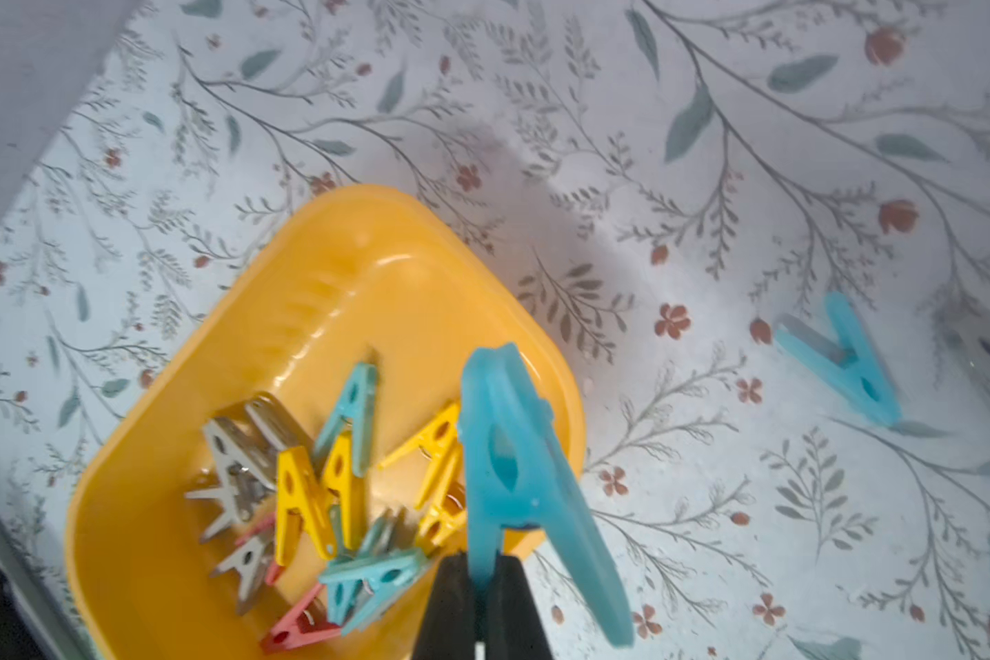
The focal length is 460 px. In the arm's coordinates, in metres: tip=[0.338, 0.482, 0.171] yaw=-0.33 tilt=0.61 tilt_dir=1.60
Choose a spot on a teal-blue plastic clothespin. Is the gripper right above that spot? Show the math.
Teal-blue plastic clothespin: pixel (511, 461)
Going straight down, the gripper lands at: (550, 460)
Error right in the image ≈ 0.007 m, after correcting for the viewing angle (in raw pixels, the point is left of the landing spot)
Error up in the image ≈ 0.025 m
Image right, in the arm's axes = (cos(yaw), sin(yaw)) = (cos(-0.33), sin(-0.33)) = (0.946, -0.324)
Image up, in the arm's axes = (-sin(yaw), cos(yaw)) = (0.324, 0.946)
Move = error right * image right + error up * image up = 0.007 * (0.946, -0.324) + 0.025 * (0.324, 0.946) = (0.015, 0.021) m
Target = tip + move = (0.338, 0.482) + (0.015, 0.021) = (0.353, 0.503) m
Length of the move = sqrt(0.015^2 + 0.021^2) = 0.026 m
Lined up (within 0.02 m)? 0.026 >= 0.02, so no
